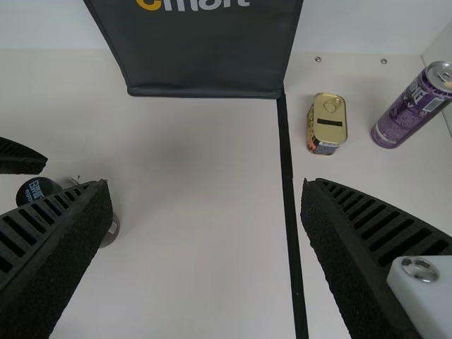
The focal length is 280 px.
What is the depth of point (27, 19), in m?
0.527
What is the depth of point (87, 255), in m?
0.094
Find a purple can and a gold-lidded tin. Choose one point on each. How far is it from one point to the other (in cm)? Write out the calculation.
Purple can: pixel (427, 95), depth ≈ 37.4 cm
Gold-lidded tin: pixel (327, 118), depth ≈ 46.5 cm
Gap in the image plane ≈ 10.6 cm
Depth gap = 46.5 − 37.4 = 9.1 cm
Straight-line distance = √(gap in the image plane² + depth gap²) = √(10.6² + 9.1²) = 14.0 cm
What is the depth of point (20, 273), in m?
0.066
